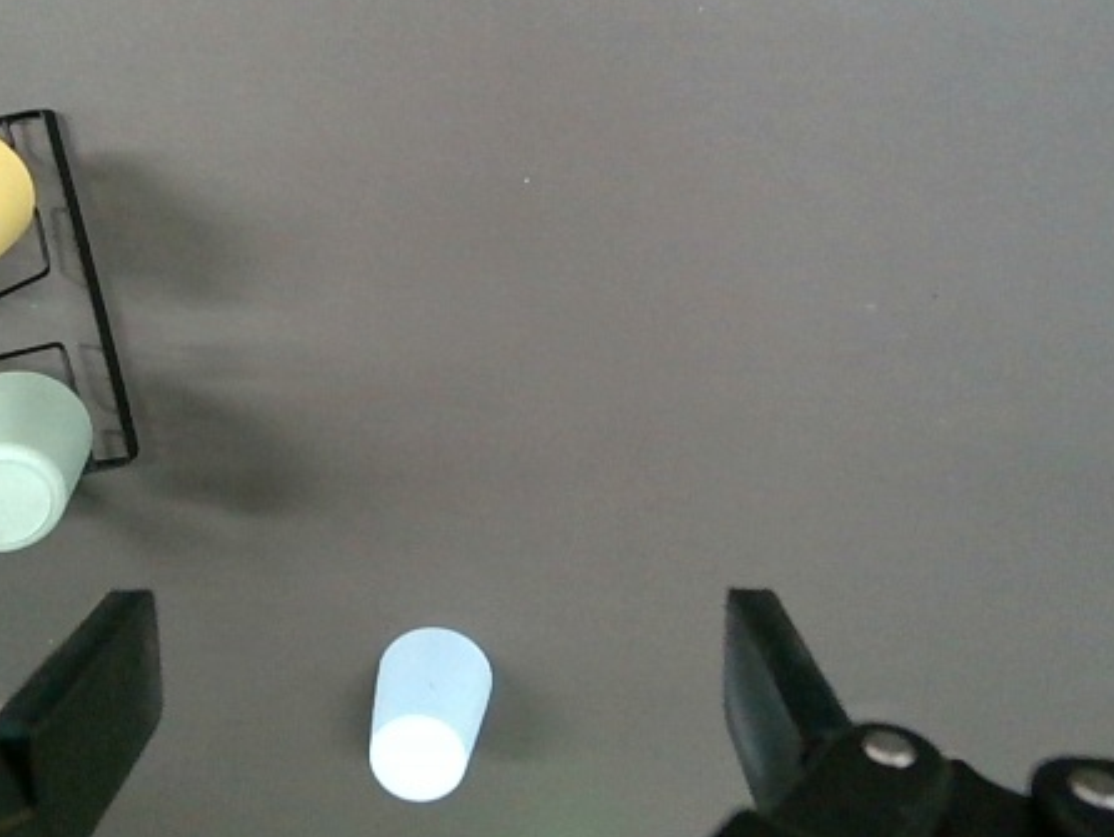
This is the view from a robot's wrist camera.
[request] length the blue cup please
Use cm. No need to be exact. Number only.
[reply] 10
[request] width of the blue cup (cm)? No need to be exact. Number only.
[reply] 7
[request] Please tell me the depth of the holder as seen from the camera. Use cm. No need to be exact. Number only.
[reply] 60
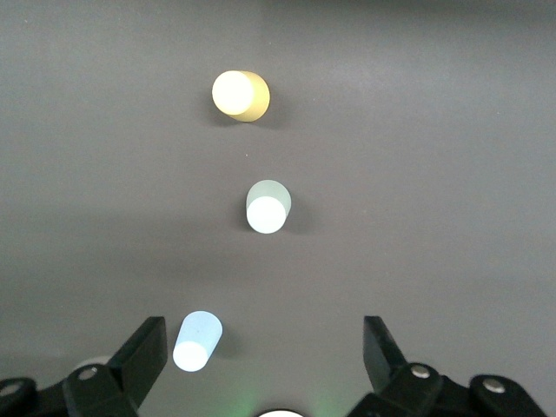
[request] Please tell me the depth of the blue cup as seen from the camera. Use cm. No need to be exact. Number only.
[reply] 55
